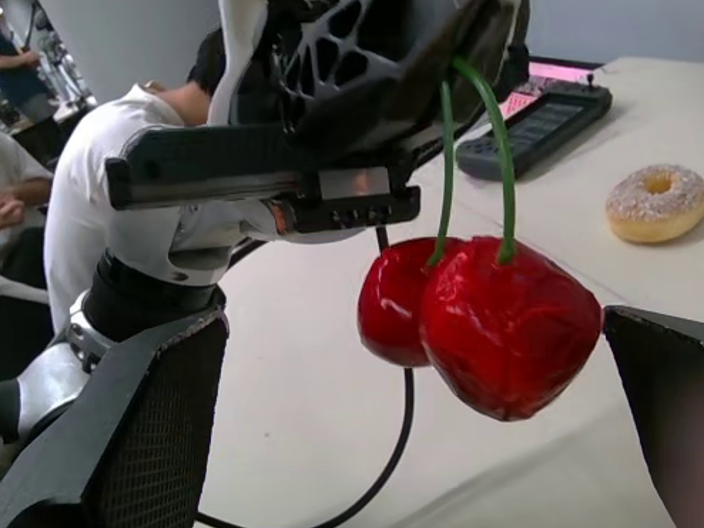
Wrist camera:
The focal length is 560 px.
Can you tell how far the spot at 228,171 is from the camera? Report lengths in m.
0.128 m
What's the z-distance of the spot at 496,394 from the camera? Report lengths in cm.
7.8 cm
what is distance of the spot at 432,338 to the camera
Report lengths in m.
0.086 m
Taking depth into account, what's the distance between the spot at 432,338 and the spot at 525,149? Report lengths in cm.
58.1 cm
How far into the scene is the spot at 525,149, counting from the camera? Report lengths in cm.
62.0 cm
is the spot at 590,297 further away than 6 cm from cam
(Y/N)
Y
